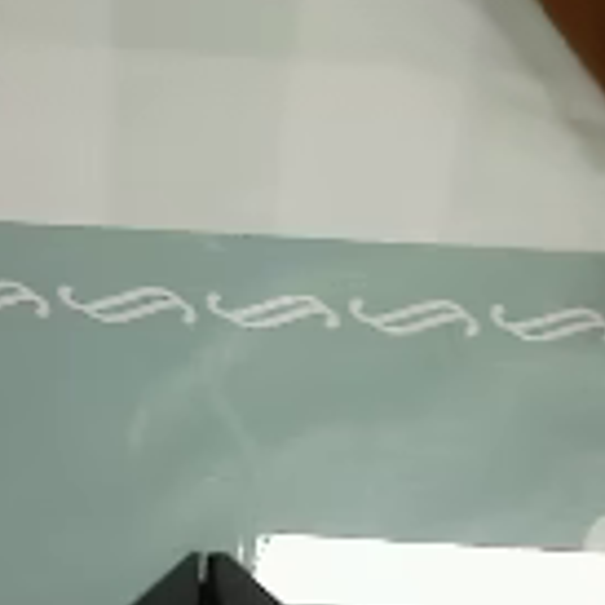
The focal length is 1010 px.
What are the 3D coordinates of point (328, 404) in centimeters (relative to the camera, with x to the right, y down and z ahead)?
(0.7, 2.8, 27.9)

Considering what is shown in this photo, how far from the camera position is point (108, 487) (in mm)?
277

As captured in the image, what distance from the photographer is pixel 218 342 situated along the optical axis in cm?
26.8

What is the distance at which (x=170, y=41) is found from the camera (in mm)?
239

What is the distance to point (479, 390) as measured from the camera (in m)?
0.284

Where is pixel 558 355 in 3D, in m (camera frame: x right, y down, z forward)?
(0.069, 0.015, 0.284)

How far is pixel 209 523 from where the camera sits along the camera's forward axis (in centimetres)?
28.6

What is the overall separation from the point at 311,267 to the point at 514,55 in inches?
2.73

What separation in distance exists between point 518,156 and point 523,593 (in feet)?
0.439

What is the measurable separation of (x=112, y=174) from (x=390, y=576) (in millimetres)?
145

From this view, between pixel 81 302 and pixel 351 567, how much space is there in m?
0.114

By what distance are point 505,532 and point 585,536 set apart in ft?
0.079

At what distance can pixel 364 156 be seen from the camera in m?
0.257

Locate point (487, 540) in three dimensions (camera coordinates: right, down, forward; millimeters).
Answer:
(55, 71, 302)

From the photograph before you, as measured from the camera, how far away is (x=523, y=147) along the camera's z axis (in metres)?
0.262

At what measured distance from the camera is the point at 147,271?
25.8 cm

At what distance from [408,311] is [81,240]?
0.088 metres

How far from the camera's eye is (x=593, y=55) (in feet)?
0.820
